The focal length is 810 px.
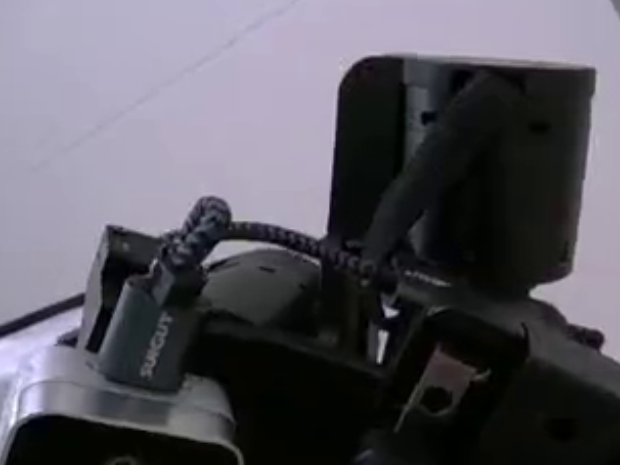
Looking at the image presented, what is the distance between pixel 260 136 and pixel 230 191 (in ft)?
0.211

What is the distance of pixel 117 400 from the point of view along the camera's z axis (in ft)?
0.495

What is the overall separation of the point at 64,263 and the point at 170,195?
12.9 cm

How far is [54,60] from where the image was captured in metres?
0.848

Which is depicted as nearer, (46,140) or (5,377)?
(5,377)

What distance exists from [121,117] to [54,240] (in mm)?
142

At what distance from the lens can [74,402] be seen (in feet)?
0.484

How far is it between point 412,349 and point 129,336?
0.054 metres

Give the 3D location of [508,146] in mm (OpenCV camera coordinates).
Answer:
(50, -21, 200)

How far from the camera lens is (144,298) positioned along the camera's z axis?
15.7 cm

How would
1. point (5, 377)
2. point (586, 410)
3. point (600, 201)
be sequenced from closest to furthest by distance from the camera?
point (586, 410) → point (5, 377) → point (600, 201)

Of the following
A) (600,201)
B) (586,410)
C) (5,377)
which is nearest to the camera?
(586,410)

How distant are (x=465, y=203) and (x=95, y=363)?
0.331ft

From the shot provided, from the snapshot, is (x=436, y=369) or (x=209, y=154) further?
(x=209, y=154)

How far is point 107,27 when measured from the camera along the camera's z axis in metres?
0.844

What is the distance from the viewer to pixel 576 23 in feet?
2.732

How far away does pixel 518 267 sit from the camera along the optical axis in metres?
0.206

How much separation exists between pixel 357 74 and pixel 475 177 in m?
0.043

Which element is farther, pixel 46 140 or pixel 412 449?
pixel 46 140

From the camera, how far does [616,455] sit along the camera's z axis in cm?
14.8

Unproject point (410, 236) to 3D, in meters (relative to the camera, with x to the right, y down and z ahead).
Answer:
(0.027, 0.001, 0.217)

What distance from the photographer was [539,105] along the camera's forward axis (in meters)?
0.199

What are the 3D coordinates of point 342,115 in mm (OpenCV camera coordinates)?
(9, -31, 222)
